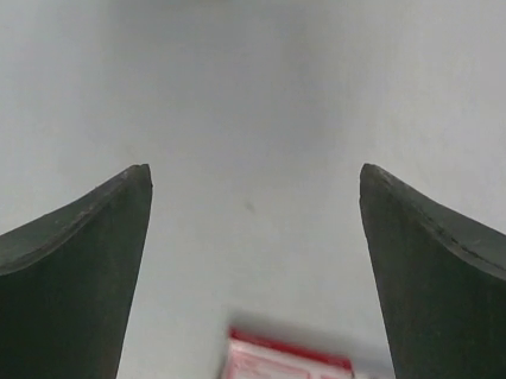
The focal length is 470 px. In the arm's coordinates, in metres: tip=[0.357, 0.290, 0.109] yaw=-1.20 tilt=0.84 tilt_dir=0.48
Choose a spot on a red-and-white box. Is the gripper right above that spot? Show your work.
Red-and-white box: at (266, 371)
Spot straight below the gripper: (277, 144)
Error right in the image ≈ -0.006 m
Error up in the image ≈ -0.120 m
Image right, in the arm's axes = (cos(yaw), sin(yaw)) = (cos(-1.20), sin(-1.20)) = (0.362, -0.932)
Image up, in the arm's axes = (-sin(yaw), cos(yaw)) = (0.932, 0.362)
Move = error right · image right + error up · image up = -0.006 · (0.362, -0.932) + (-0.120) · (0.932, 0.362) = (-0.114, -0.038) m
Goal = tip + move = (0.357, 0.290) + (-0.114, -0.038) = (0.243, 0.252) m
Length of the move = √((-0.114)² + (-0.038)²) = 0.120 m
Lined up (within 0.02 m)? 0.120 ≥ 0.02, so no
